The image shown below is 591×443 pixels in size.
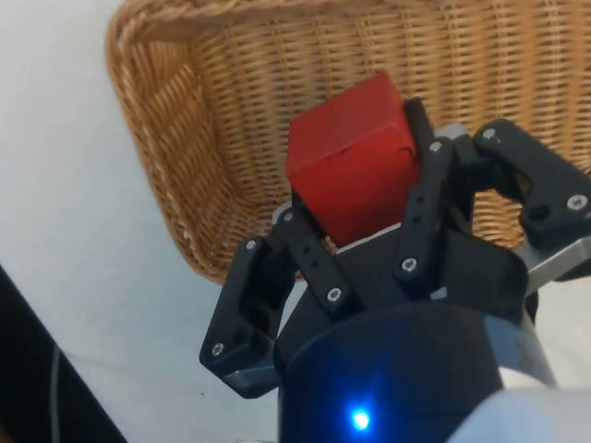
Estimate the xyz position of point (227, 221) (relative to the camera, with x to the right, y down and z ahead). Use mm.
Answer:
(-48, -7, 387)

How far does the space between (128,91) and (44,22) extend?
0.100m

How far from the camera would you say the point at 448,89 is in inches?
13.22

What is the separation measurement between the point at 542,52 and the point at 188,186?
22.0 cm

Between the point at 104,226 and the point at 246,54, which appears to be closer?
the point at 246,54

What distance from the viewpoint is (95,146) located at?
398mm

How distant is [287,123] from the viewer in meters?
0.358

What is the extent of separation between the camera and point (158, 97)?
315mm

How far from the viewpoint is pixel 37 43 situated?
0.354m

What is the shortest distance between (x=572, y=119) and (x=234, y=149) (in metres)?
0.211

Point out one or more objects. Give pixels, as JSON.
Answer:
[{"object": "red block", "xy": [355, 159]}]

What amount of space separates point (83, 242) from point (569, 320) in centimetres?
39.8

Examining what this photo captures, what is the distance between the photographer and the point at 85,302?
506mm

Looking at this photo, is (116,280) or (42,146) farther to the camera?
(116,280)

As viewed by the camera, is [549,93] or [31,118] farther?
[31,118]

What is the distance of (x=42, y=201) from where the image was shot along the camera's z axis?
17.14 inches

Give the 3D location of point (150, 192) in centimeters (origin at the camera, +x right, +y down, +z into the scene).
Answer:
(-10.9, -2.9, 41.9)

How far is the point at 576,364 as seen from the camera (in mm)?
490
